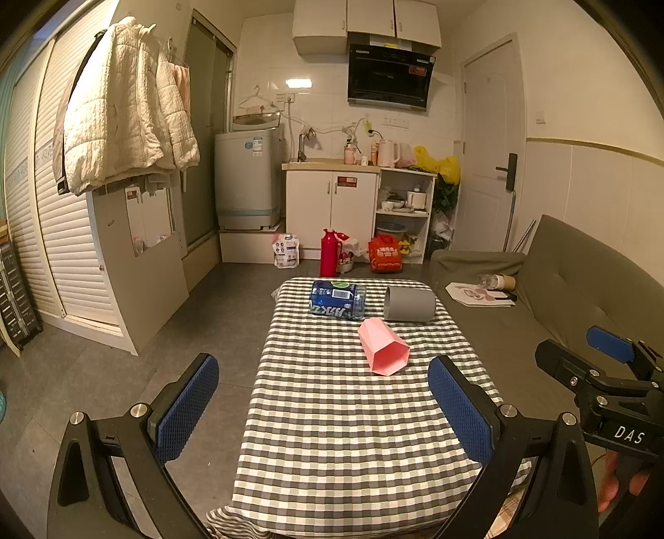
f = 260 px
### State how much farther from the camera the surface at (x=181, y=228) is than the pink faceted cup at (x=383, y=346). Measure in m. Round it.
approx. 1.09 metres

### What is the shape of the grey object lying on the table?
The grey object is cylindrical.

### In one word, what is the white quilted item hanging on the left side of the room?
Jacket

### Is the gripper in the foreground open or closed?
The gripper in the foreground is open.

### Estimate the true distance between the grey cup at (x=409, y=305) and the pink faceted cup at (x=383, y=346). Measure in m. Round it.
approx. 0.16 metres

